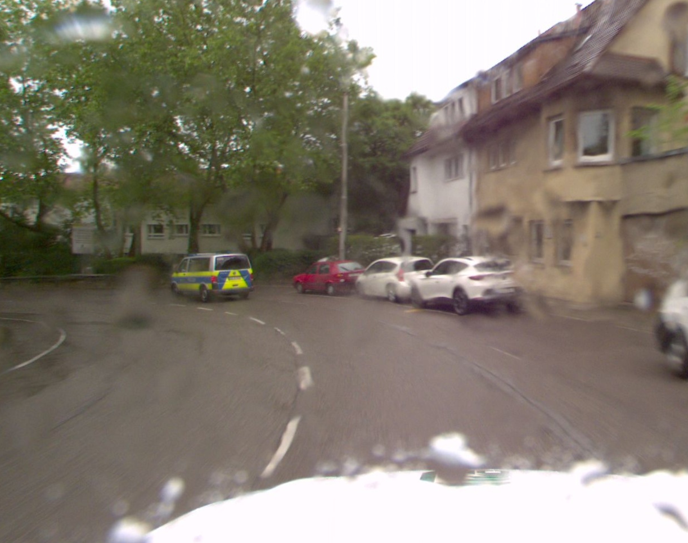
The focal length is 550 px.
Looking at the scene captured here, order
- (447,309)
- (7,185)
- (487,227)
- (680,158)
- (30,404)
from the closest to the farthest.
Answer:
(30,404) < (680,158) < (447,309) < (487,227) < (7,185)

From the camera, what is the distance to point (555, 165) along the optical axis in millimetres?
14638

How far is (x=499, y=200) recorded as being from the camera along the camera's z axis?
1926 cm

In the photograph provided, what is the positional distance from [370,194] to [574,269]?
2413 centimetres

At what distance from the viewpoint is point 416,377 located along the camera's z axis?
286 inches

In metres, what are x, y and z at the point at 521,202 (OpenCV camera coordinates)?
(6.06, -2.33, 17.60)

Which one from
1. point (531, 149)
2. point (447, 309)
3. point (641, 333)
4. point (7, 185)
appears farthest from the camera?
point (7, 185)

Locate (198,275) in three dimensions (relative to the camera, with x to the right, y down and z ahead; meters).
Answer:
(-5.65, 0.14, 24.37)

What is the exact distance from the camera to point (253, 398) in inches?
271

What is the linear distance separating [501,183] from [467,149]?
3.51 metres

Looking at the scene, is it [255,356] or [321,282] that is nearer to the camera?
[255,356]

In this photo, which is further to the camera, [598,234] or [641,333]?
[598,234]

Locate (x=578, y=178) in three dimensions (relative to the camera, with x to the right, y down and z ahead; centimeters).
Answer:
(629, -248, 1361)

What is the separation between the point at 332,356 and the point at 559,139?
32.8 feet

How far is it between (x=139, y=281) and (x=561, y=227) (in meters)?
30.4

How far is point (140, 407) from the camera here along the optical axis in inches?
277

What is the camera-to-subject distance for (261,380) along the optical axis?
793cm

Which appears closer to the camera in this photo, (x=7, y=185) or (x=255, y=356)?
(x=255, y=356)

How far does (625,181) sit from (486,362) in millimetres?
7997

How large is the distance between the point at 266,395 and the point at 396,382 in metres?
1.57

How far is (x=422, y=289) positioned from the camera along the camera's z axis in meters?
15.8

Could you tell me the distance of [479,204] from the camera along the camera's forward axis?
21187 millimetres

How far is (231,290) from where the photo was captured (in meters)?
23.3
